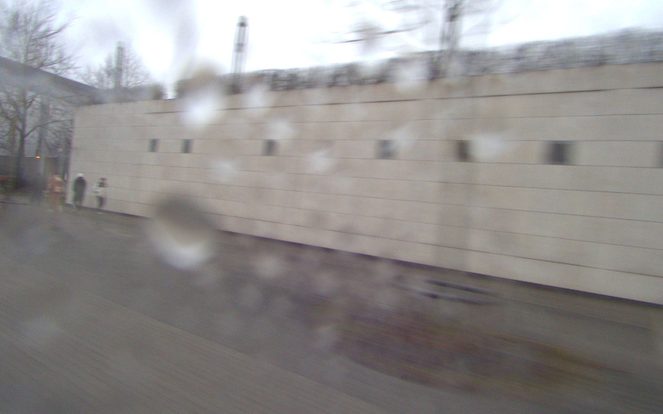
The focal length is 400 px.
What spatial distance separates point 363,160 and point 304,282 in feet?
21.0

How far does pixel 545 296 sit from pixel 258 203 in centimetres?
1013

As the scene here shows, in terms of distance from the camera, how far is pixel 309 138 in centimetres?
1448

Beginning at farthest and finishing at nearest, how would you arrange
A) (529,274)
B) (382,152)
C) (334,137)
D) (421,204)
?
(334,137)
(382,152)
(421,204)
(529,274)

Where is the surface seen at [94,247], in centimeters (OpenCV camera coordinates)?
(-544, 90, 912)

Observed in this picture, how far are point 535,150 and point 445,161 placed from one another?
236 centimetres

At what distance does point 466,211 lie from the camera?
1139 centimetres

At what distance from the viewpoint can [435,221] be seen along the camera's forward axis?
11921mm

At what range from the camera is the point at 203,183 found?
17.1m

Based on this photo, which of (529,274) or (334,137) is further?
(334,137)

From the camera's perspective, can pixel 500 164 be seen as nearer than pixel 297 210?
Yes

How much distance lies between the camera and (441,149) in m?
12.0

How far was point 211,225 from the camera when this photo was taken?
658 inches

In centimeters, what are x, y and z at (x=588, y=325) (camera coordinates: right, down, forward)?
(428, 190, 666)

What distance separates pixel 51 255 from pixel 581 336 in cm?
931

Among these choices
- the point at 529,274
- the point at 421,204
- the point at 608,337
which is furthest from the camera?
the point at 421,204

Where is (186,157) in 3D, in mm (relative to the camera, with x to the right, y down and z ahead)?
(-6406, -2122, 17780)

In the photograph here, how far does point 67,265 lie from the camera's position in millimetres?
6984

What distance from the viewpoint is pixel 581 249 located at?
9.99 metres

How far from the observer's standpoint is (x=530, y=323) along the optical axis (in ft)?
20.7

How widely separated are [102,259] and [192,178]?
10.1 meters

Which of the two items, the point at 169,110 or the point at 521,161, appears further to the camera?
the point at 169,110

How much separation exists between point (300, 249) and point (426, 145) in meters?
5.21
